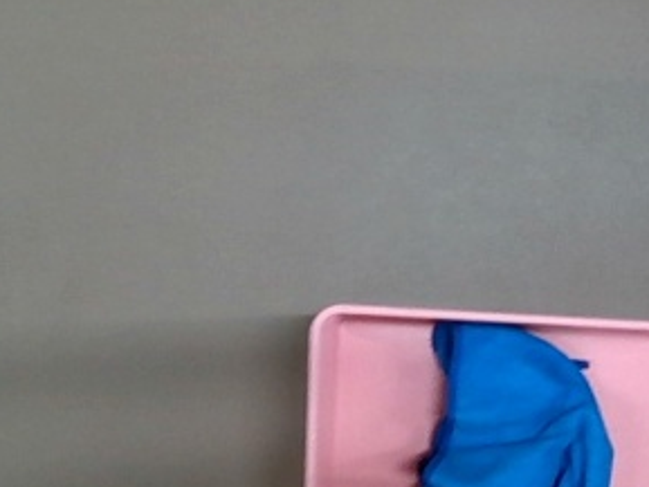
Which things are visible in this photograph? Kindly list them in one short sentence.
A pink tray and a blue cloth are visible on a plain grey surface.
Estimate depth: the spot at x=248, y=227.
53.7 centimetres
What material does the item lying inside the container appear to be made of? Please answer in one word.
Fabric
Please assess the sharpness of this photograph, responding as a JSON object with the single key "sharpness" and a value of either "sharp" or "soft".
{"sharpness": "soft"}
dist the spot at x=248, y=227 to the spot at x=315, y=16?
13.2 centimetres
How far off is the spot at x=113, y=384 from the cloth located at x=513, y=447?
24.6 centimetres
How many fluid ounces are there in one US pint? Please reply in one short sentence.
One US pint contains 16 US fluid ounces.
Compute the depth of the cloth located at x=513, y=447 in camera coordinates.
49.3 centimetres
